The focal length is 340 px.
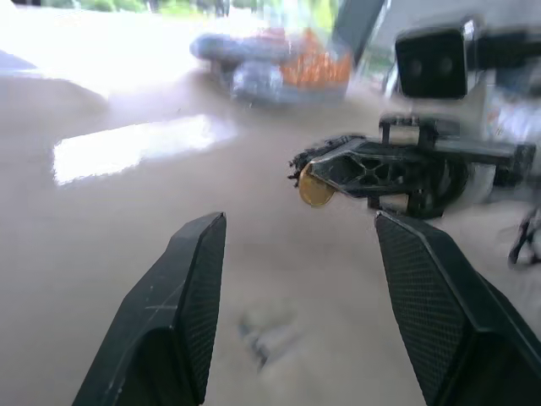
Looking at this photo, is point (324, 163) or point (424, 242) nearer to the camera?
point (424, 242)

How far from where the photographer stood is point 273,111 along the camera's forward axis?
0.364m

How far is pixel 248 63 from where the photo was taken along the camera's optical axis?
1.338ft

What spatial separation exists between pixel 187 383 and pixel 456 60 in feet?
0.585

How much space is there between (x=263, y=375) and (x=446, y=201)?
0.440 feet

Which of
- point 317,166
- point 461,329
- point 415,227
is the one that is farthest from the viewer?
point 317,166

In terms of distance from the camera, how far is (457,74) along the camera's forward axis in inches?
6.47

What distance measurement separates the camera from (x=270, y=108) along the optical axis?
36.6 cm

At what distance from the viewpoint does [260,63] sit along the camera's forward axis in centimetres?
41.6

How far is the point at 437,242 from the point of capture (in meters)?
0.074

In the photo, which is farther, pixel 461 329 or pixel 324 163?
pixel 324 163

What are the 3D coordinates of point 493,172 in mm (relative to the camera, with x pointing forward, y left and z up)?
(187, -125, 18)

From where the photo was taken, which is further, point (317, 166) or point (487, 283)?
point (317, 166)

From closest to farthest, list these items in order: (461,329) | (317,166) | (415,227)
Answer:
(461,329), (415,227), (317,166)

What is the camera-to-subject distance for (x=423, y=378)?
0.071 metres

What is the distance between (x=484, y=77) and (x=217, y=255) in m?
0.175

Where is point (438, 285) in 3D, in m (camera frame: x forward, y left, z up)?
(0.066, -0.033, -0.016)

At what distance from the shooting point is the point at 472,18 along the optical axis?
16.6cm

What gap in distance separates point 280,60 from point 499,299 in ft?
1.370

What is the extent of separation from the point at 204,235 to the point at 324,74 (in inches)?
16.56

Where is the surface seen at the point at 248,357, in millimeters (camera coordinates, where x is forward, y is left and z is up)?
(158, 11, -73)

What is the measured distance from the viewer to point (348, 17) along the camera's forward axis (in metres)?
0.812
